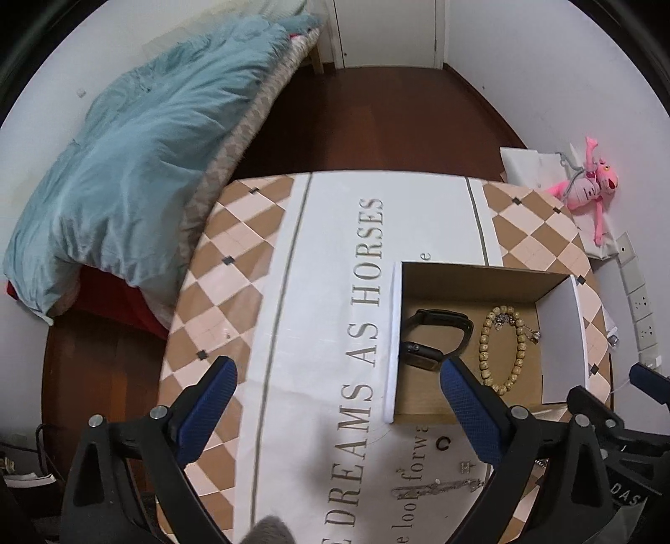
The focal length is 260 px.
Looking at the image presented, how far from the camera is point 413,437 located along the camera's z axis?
0.20m

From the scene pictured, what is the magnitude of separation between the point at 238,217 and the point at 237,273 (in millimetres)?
90

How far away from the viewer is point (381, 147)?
1.03m

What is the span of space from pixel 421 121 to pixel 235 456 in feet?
4.87

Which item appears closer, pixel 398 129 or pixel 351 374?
pixel 351 374

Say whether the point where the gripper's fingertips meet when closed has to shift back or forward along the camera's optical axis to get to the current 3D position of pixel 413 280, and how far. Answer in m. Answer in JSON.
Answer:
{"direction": "forward", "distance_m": 0.083}

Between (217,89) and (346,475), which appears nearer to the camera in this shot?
(346,475)

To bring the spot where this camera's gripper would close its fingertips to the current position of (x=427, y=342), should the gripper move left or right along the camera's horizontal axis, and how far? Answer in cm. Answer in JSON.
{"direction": "right", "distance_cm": 8.6}

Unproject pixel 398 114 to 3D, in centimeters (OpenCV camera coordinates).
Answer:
(33.9, -93.5, 115.8)

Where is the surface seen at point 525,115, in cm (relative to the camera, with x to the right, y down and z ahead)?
(90.3, -80.9, 77.2)

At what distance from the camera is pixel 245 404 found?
0.22m

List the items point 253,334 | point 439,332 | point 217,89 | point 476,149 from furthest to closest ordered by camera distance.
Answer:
1. point 476,149
2. point 217,89
3. point 253,334
4. point 439,332

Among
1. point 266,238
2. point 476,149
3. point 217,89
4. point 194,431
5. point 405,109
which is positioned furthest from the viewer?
point 405,109

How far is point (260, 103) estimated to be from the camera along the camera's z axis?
1.799ft

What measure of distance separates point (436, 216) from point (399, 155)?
2.835ft

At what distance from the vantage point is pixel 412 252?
27.4 centimetres

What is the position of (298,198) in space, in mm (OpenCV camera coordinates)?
(-51, -115, 328)

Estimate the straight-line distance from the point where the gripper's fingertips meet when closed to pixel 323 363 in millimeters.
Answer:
113

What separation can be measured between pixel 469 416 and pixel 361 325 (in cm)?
17.2

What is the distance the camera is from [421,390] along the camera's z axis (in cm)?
21.2

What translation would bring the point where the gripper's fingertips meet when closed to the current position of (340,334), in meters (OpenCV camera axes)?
(0.004, 0.014, 0.115)

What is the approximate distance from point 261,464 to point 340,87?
1.96 m

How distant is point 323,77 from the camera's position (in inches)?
61.01

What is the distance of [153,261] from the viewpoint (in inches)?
10.81

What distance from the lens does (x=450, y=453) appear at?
0.595 ft

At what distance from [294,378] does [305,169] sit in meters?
0.98

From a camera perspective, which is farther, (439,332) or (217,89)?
(217,89)
